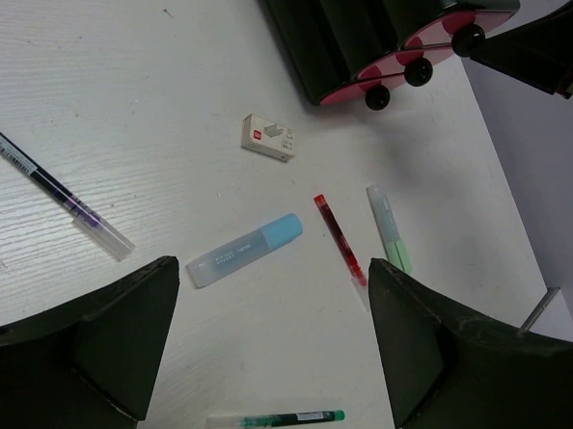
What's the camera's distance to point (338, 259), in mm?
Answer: I'd say 413 millimetres.
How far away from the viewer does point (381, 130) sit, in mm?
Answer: Around 516 millimetres.
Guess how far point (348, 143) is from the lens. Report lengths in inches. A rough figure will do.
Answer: 18 inches.
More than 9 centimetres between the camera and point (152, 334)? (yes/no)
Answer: Yes.
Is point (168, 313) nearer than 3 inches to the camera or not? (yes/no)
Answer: No.
